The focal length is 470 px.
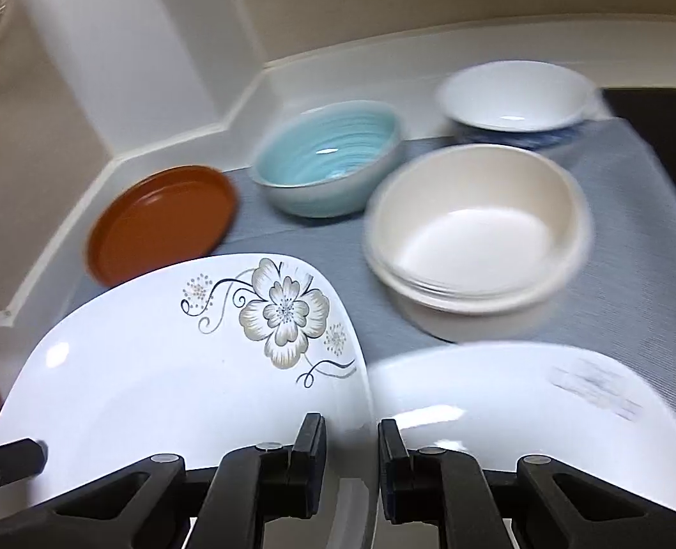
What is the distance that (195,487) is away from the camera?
8.2 centimetres

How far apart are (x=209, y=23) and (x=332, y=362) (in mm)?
397

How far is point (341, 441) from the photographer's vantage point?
0.143 m

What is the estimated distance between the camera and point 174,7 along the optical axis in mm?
364

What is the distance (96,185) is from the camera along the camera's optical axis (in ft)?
1.454

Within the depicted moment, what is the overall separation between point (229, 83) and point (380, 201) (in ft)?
0.882

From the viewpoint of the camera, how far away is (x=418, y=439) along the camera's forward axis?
0.202m

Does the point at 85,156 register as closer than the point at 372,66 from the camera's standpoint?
Yes

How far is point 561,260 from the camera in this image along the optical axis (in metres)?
0.213

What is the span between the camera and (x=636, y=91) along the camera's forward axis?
374 mm

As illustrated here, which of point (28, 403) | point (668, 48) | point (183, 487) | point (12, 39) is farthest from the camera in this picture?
point (668, 48)

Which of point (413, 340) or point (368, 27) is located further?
point (368, 27)

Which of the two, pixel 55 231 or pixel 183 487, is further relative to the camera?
pixel 55 231

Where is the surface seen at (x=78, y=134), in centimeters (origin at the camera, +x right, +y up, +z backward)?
(-26.5, 14.8, -42.6)

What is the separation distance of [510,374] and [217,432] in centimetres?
12.7

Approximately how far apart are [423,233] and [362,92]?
27.9 centimetres

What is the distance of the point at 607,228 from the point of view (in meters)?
0.266

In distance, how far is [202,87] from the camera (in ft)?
1.347

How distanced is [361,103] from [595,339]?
0.839ft

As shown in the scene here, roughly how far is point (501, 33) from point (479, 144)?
257mm

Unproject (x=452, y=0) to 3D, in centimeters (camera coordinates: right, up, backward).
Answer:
(11.7, 29.2, -43.8)

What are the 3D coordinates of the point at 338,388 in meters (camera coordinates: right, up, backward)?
(0.000, -0.038, -0.158)

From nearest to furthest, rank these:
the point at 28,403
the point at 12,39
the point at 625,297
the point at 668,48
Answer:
the point at 28,403
the point at 625,297
the point at 12,39
the point at 668,48
